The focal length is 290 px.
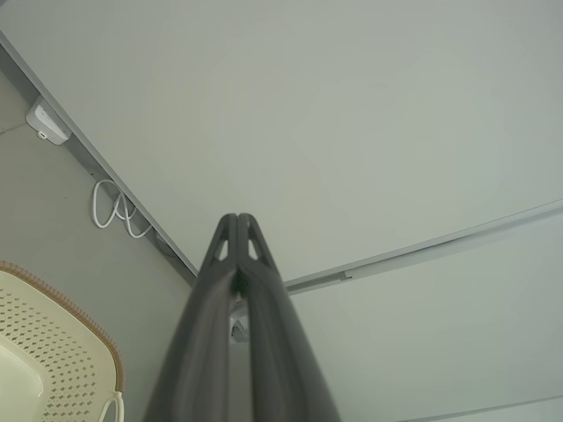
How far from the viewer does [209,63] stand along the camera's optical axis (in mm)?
542

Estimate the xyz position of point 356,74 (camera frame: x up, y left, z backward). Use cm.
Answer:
(27.1, -14.7, -57.5)

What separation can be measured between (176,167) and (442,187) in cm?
64.8

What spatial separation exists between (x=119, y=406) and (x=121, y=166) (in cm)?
50.3

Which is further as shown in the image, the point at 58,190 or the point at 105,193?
the point at 105,193

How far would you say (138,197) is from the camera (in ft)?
2.336

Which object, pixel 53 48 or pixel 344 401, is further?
pixel 344 401

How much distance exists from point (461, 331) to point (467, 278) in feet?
0.928

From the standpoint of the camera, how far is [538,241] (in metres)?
0.848

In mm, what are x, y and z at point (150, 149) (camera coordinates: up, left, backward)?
(145, 306, -637)

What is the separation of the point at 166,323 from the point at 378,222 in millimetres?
641

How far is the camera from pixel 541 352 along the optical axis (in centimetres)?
119.2

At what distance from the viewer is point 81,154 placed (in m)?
0.676

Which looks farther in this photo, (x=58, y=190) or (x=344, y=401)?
(x=344, y=401)

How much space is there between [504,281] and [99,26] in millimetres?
1255

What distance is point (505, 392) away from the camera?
138.6 cm

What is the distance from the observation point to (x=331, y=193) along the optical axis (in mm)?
736

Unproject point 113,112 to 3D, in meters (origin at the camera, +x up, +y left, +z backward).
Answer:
(0.218, 0.368, -0.581)

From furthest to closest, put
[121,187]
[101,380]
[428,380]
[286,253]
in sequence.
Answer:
1. [428,380]
2. [286,253]
3. [121,187]
4. [101,380]

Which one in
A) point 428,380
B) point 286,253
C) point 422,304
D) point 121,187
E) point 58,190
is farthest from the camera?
point 428,380

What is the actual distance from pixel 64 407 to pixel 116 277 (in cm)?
30.1

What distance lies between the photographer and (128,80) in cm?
54.7

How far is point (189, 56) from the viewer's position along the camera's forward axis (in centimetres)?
53.2
